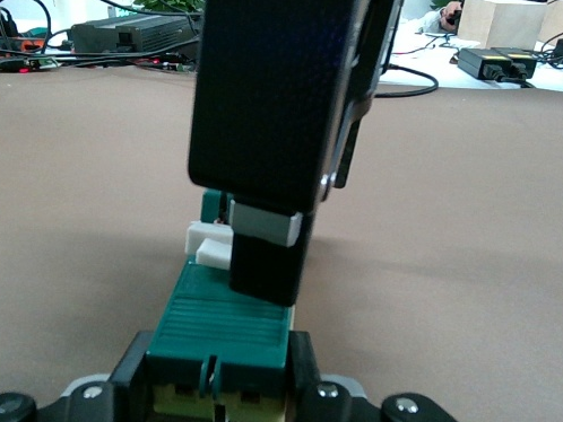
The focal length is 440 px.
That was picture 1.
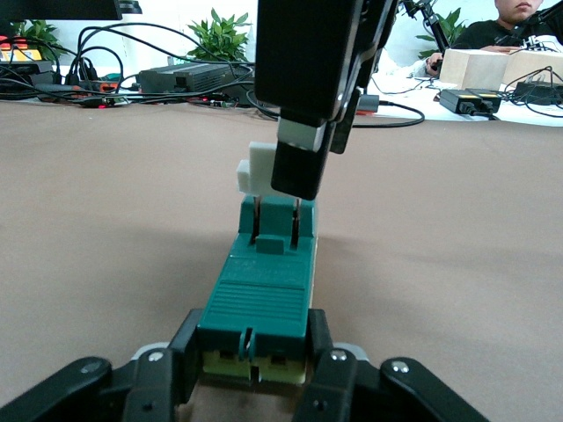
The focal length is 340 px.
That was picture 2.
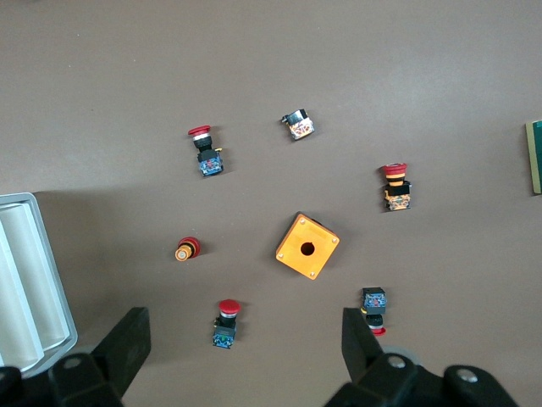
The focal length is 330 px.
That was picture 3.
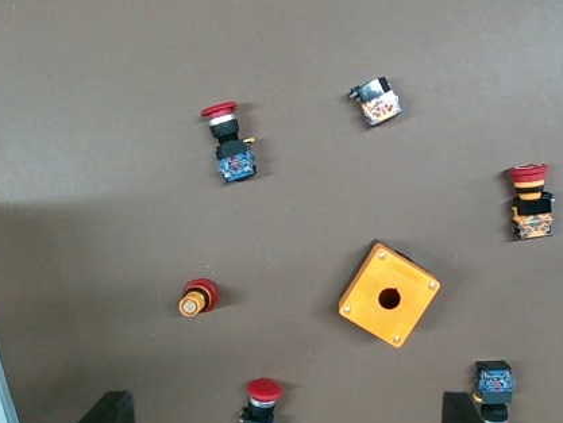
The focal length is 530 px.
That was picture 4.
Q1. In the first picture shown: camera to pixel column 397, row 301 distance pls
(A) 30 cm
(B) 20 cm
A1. (B)

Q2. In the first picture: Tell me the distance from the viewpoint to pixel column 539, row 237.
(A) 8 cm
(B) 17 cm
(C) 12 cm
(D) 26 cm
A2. (D)

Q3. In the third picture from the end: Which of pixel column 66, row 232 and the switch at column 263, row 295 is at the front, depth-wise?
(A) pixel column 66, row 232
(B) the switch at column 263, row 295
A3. (B)

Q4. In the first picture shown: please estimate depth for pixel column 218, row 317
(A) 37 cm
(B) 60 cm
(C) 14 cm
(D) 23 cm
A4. (C)

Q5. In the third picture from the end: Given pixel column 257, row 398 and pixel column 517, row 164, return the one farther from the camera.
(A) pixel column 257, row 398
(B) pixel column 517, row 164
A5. (B)

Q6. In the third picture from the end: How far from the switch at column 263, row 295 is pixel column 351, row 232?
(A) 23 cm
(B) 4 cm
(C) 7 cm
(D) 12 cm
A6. (D)

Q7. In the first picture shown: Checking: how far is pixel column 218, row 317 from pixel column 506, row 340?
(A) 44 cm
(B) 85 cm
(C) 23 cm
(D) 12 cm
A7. (D)

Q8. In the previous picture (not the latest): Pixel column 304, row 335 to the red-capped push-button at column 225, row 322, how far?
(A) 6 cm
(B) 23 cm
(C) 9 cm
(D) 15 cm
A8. (D)

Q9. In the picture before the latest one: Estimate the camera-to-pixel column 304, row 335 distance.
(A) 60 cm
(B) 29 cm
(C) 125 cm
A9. (A)

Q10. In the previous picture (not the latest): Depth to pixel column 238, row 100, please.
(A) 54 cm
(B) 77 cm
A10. (A)

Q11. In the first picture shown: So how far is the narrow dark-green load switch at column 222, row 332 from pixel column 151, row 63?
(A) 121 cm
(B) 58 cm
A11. (B)

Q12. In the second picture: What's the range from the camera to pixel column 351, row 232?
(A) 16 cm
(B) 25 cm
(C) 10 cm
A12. (B)

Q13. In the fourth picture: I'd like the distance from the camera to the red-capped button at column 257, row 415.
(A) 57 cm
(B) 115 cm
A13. (A)

